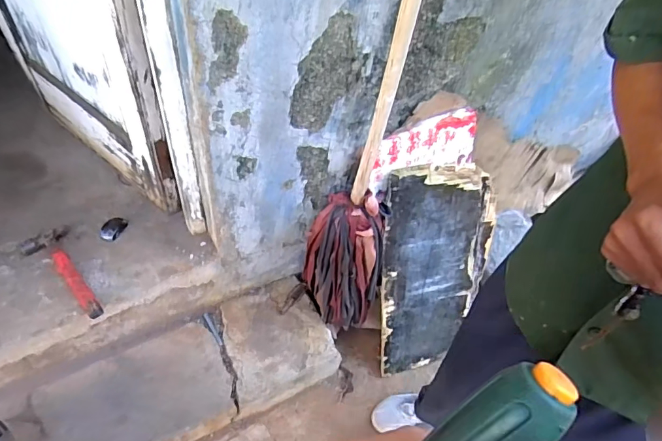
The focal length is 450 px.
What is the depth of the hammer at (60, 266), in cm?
114.9
